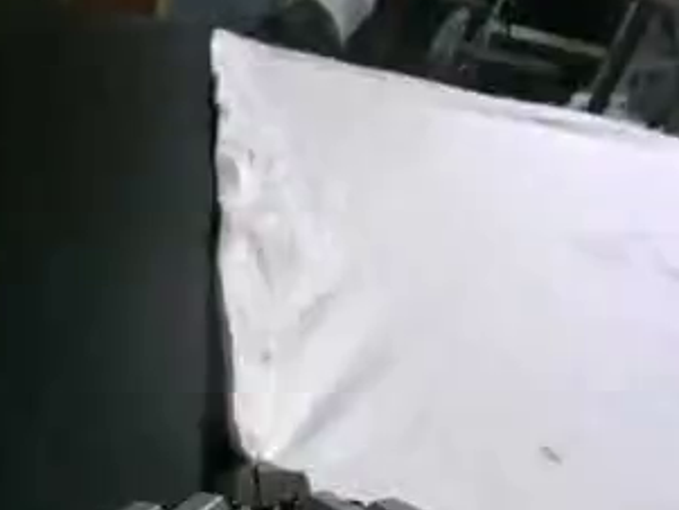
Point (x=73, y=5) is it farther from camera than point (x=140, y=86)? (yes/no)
yes
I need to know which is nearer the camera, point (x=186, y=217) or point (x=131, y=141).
That's point (x=186, y=217).
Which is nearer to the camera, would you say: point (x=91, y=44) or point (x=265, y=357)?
Point (x=265, y=357), I think.
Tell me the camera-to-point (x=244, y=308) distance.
Close to 11.5 inches.
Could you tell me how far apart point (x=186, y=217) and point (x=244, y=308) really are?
That's roughly 3.4 inches.
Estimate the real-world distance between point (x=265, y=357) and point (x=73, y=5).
~17.7 inches
